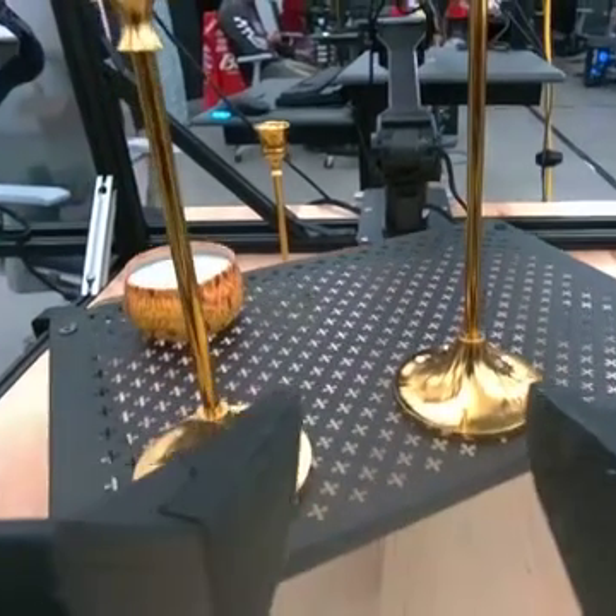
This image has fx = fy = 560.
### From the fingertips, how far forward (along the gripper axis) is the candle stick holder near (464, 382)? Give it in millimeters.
112 mm

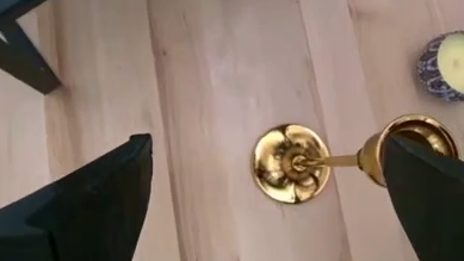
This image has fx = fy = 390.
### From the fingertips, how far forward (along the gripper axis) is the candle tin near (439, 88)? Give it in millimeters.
218 mm

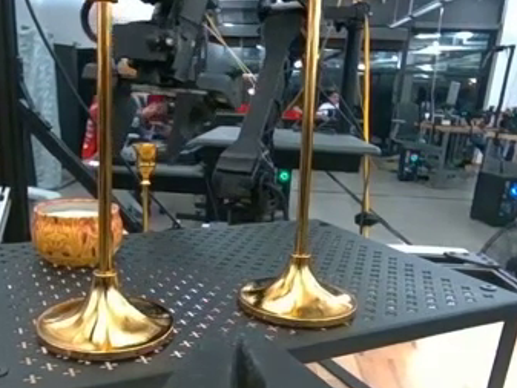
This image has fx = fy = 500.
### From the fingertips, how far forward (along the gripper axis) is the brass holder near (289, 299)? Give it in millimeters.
149 mm

